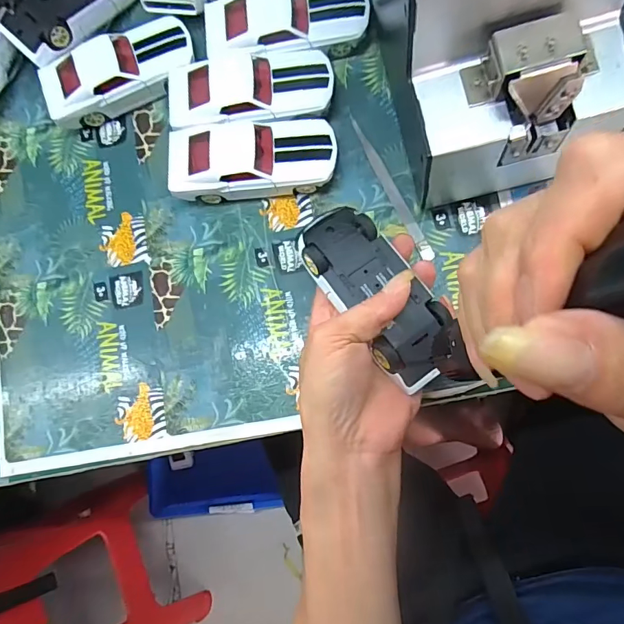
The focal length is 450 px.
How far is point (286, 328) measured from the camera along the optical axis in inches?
13.61

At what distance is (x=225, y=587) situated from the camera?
1020 millimetres

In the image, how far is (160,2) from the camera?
0.387 meters

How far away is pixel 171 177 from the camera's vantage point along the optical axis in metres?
0.354

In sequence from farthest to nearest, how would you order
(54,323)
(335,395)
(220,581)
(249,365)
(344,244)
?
(220,581)
(54,323)
(249,365)
(344,244)
(335,395)

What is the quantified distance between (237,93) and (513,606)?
1.586 feet

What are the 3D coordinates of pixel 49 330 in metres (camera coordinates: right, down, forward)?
(-0.218, 0.017, 0.380)

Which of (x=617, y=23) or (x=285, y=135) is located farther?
(x=285, y=135)

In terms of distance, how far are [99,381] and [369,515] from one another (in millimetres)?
238

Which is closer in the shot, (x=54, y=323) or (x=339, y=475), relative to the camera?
(x=339, y=475)

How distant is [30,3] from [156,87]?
12.0cm

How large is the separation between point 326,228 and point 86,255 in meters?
0.216

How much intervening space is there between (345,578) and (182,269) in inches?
10.11

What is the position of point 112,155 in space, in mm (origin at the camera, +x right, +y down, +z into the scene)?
(-171, -133, 401)

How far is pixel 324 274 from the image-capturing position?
0.286 m

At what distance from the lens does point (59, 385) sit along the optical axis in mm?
369

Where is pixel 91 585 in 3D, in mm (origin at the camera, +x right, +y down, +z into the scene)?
(-581, 725, 1162)

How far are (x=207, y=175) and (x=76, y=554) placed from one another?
1.191 metres

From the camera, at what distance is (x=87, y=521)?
87.0 cm

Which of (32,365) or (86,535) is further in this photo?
(86,535)

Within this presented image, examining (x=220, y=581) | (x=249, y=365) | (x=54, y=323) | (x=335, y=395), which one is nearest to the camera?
(x=335, y=395)

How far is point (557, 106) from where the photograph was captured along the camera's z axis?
0.832 feet

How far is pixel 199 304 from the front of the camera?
0.362m
